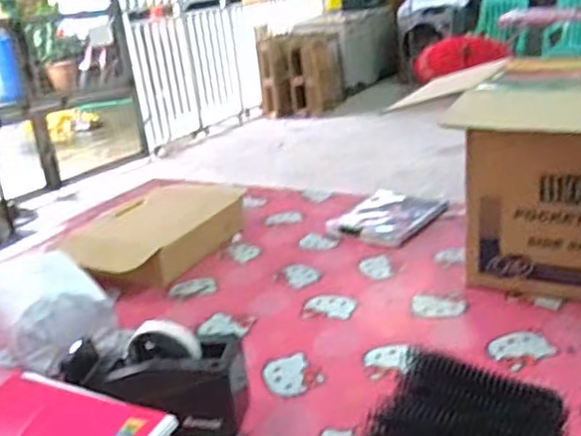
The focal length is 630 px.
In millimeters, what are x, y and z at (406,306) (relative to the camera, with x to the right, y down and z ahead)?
(169, 130, 916)

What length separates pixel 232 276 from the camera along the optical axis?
1051mm

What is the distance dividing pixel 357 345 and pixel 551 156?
0.358m

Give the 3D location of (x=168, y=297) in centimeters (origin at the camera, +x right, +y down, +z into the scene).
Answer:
(-19.8, 13.0, 102.2)

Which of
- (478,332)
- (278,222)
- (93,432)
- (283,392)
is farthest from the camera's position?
(278,222)

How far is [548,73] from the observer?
97.3cm

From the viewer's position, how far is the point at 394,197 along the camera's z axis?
1.473m

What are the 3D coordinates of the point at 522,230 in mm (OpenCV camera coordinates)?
(328, 18, 883)

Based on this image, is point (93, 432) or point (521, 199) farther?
point (521, 199)

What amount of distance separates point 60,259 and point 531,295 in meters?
0.679

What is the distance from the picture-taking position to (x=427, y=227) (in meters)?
1.171

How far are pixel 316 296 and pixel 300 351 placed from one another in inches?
5.97

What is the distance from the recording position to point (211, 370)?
66.6cm

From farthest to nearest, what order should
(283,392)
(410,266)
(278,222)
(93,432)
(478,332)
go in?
(278,222) → (410,266) → (478,332) → (283,392) → (93,432)

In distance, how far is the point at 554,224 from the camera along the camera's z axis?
2.825ft

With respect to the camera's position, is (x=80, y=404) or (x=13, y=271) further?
(x=13, y=271)

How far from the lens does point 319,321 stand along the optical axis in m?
0.902

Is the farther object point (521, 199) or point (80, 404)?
point (521, 199)

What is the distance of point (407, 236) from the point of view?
113.2cm

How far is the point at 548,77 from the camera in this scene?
96.9cm

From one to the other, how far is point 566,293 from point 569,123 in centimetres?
26.0

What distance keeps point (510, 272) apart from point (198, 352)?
47.8 cm

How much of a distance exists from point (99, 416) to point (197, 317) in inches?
21.67
